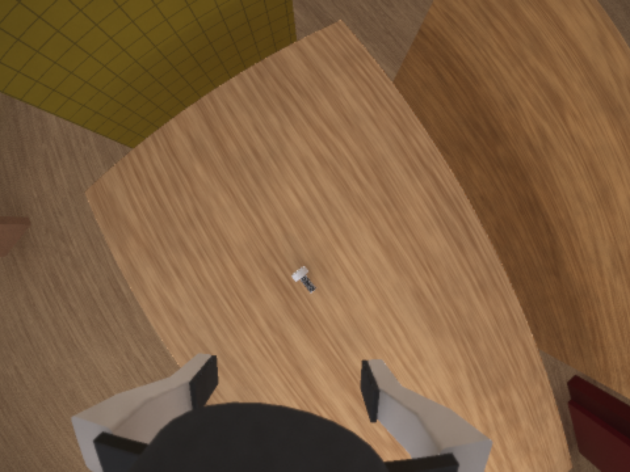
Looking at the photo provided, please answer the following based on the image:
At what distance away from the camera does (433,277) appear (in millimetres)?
442

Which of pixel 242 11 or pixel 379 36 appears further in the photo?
pixel 379 36

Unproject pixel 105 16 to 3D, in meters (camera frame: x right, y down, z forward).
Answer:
(-0.328, -0.343, 0.346)

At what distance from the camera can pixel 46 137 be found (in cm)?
136.9

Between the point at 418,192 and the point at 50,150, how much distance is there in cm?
195.5

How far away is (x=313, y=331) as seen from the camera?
0.445m

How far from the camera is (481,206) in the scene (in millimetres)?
893

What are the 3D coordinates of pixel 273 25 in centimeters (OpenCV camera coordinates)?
(-9.7, -49.2, 63.9)

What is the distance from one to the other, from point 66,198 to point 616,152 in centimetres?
208.8

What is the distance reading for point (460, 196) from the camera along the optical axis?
17.30 inches

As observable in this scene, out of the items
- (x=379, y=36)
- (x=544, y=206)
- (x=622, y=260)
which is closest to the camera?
(x=622, y=260)

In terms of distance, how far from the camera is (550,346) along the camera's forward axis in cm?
84.9

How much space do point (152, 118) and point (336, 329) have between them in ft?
2.190

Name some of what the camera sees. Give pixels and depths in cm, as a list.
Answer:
- bolt (303, 278): 42.8 cm

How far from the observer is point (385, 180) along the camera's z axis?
440 mm

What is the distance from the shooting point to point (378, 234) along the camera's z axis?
442 millimetres

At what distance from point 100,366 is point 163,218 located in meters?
1.524

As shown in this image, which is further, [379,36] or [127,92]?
[379,36]
